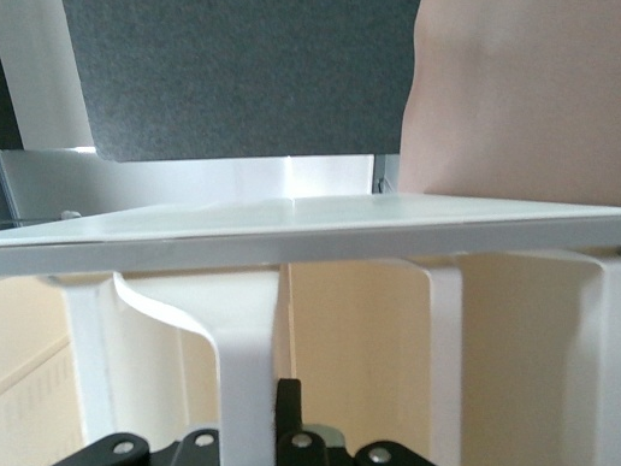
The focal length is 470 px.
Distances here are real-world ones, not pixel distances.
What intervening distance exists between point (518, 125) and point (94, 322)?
0.271 metres

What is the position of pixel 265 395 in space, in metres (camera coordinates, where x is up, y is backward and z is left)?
(-0.038, -0.108, 0.011)

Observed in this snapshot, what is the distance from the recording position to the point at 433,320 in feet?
0.577

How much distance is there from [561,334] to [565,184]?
8.4 centimetres

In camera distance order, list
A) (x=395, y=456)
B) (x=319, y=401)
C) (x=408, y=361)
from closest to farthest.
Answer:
1. (x=395, y=456)
2. (x=408, y=361)
3. (x=319, y=401)

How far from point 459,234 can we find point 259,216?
10.4 cm

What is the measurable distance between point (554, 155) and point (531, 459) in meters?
0.166

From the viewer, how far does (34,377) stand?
23.8 cm

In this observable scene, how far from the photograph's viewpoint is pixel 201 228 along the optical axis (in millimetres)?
172

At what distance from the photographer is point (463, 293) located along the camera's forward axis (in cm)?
17.7

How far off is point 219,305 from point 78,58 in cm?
273.8

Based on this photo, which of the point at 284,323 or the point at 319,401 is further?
the point at 319,401

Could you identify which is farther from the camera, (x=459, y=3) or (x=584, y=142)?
(x=459, y=3)

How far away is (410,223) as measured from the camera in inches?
6.40

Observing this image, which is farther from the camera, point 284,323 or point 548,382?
point 548,382

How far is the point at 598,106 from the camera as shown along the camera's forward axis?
22.6 cm

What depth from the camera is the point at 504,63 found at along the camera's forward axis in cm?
32.0

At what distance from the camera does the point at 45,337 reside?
250 mm

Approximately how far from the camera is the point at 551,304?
8.73 inches

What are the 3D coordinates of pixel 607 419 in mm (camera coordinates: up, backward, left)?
(-75, -187, -120)

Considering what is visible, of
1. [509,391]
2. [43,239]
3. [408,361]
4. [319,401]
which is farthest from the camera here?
[319,401]

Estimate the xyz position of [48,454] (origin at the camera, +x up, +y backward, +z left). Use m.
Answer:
(-0.121, -0.246, 0.143)

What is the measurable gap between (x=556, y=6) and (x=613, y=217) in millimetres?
152
